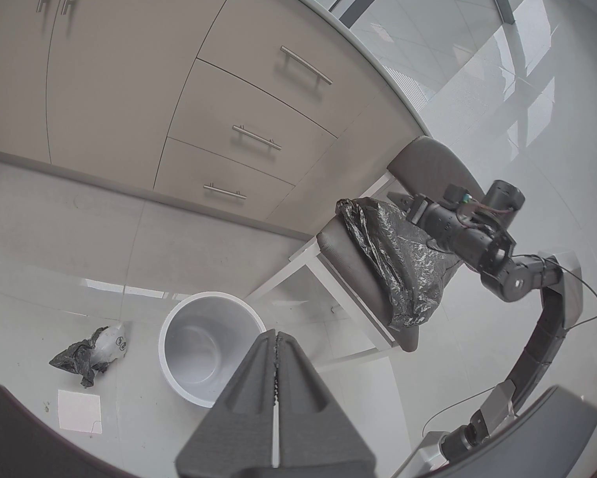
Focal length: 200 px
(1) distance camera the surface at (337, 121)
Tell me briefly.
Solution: 53.7 cm, roughly.
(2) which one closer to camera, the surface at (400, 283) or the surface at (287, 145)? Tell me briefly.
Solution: The surface at (400, 283) is the nearer one.
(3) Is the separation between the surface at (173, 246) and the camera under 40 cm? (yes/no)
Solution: No
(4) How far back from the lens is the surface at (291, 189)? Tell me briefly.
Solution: Roughly 73.3 cm from the viewpoint.
